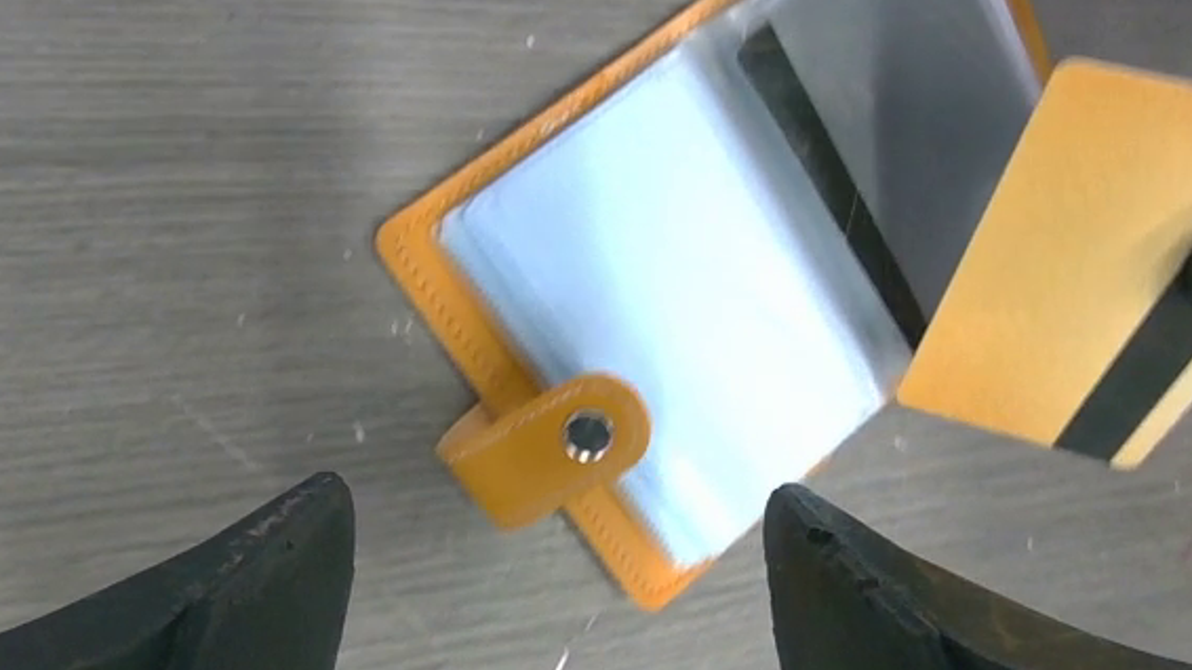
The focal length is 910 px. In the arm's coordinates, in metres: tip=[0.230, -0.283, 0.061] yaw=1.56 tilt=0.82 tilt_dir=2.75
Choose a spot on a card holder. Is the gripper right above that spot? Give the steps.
Card holder: pixel (506, 449)
Where the gripper would land: (504, 473)
Offset right in the image ≈ 0.001 m
Offset up in the image ≈ 0.004 m
Image right, in the arm's axes = (cos(yaw), sin(yaw)) = (cos(1.56), sin(1.56)) = (0.011, 1.000)
Image up, in the arm's axes = (-sin(yaw), cos(yaw)) = (-1.000, 0.011)
Move = offset right × image right + offset up × image up = 0.001 × (0.011, 1.000) + 0.004 × (-1.000, 0.011) = (-0.004, 0.001) m
New position = tip + move = (0.230, -0.283) + (-0.004, 0.001) = (0.226, -0.282) m
Length of the move = √((-0.004)² + 0.001²) = 0.004 m
Lined up (within 0.02 m)? 0.004 < 0.02, so yes
